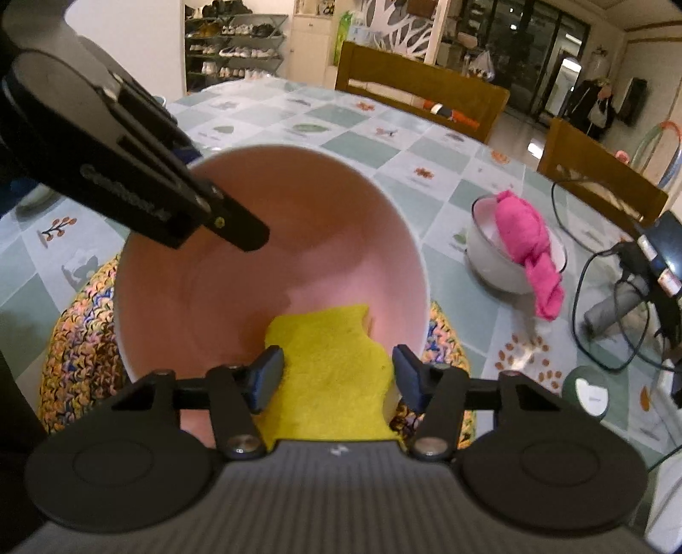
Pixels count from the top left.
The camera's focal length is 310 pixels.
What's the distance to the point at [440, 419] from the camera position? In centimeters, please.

That's 6.6 centimeters.

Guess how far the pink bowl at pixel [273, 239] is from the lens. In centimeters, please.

Close to 17.7 centimeters.

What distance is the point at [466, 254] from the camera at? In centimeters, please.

It's about 32.8 centimeters away.

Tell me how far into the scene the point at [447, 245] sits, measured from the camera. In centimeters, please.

About 33.2 centimeters from the camera.

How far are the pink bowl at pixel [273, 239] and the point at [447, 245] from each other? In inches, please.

Roughly 8.7 inches.

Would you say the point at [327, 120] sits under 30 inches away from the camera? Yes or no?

yes

